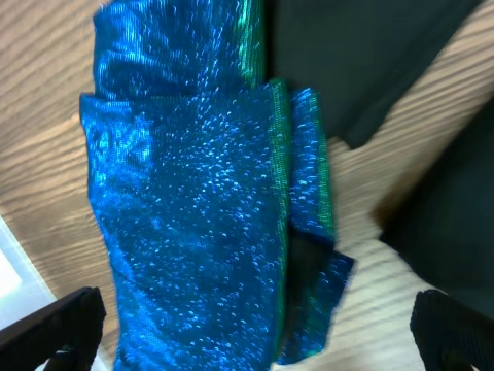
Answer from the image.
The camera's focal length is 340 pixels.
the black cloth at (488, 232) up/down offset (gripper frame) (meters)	down 0.038
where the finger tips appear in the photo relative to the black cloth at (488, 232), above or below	below
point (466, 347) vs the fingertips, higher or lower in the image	lower
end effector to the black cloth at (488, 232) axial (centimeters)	9.9
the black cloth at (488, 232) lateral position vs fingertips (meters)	right 0.139
